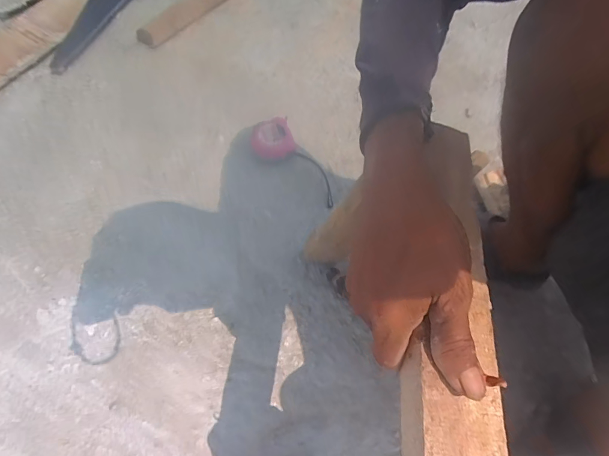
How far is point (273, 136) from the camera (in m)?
0.634
